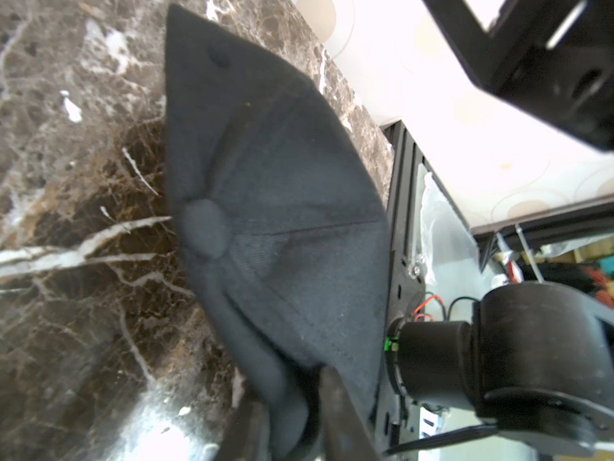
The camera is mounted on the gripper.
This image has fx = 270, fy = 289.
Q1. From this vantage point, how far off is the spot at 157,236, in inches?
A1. 5.6

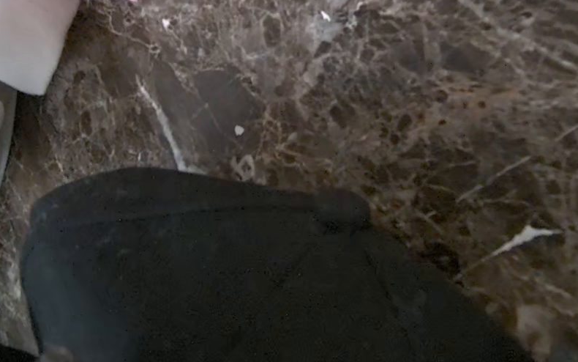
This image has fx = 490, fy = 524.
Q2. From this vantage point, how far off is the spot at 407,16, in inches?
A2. 5.8

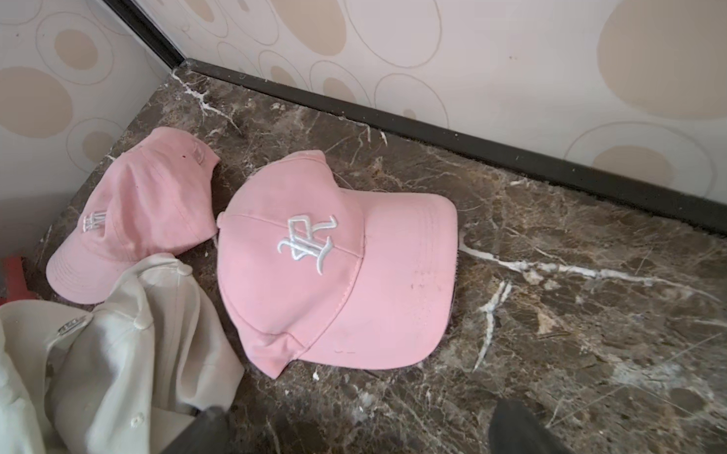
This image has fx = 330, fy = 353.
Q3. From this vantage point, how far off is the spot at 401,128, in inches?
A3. 15.4

